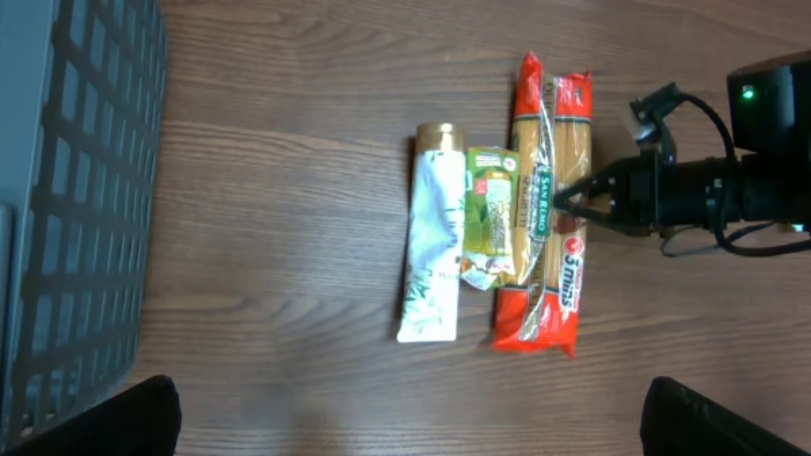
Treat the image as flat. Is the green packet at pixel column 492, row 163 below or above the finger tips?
above

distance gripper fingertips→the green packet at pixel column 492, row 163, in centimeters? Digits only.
36.7

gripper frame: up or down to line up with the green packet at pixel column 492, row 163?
down

